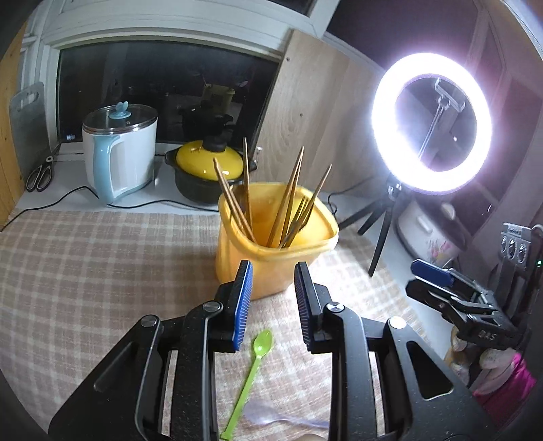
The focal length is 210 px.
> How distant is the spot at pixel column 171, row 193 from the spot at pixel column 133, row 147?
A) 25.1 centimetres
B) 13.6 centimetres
B)
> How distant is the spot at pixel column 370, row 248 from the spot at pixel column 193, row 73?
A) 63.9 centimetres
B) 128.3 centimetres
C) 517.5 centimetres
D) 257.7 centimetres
A)
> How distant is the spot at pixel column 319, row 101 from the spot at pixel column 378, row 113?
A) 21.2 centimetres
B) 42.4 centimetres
A)
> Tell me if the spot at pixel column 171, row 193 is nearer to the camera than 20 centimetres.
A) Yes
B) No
B)
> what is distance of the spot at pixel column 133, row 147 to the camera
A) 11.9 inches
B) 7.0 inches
A)
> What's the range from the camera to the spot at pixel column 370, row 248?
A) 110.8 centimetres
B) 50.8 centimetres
B)
